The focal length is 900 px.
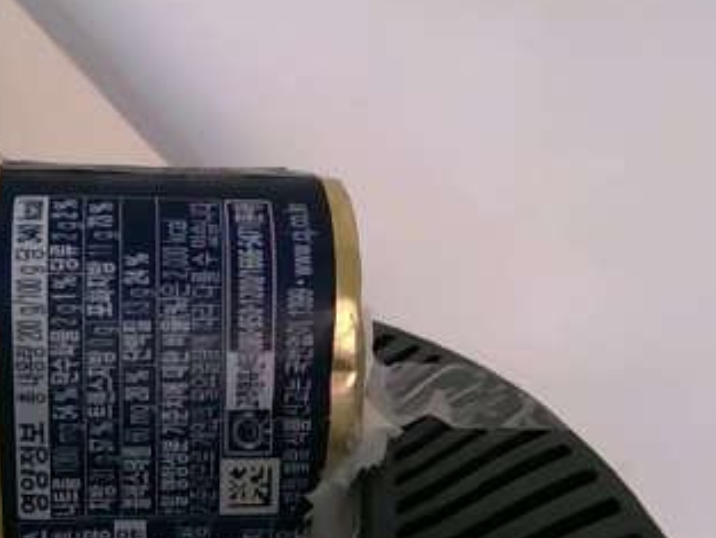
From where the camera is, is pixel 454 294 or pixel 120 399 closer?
pixel 120 399

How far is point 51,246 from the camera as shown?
93mm

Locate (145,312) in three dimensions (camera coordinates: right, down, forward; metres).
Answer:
(-0.023, 0.005, 0.096)

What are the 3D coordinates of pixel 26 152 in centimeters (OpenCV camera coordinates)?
(-18.9, -6.7, 49.3)

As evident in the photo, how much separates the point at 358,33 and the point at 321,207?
1.558ft

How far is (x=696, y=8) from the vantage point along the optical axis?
544mm

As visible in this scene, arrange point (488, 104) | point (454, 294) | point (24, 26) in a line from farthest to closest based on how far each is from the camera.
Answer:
1. point (454, 294)
2. point (488, 104)
3. point (24, 26)

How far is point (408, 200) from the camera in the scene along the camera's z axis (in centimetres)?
69.7

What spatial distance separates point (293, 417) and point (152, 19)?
1.602 ft

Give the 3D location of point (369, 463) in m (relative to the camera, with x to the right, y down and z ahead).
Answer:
(0.001, 0.022, 0.101)

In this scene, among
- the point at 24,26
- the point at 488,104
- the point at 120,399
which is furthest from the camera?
the point at 488,104

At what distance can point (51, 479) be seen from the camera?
0.094 meters

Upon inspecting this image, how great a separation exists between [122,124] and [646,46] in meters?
0.327

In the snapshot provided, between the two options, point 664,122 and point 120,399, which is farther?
point 664,122

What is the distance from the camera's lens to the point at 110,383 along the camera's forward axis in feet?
0.311

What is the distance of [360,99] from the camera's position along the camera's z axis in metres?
0.607

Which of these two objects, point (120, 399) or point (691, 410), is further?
point (691, 410)

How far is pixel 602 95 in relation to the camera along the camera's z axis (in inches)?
23.57

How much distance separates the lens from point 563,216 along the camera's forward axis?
0.699 metres

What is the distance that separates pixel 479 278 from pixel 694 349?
8.18 inches

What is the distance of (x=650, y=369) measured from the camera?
0.866 m

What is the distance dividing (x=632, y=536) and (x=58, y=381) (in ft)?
0.202

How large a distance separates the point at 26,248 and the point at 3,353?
0.038ft
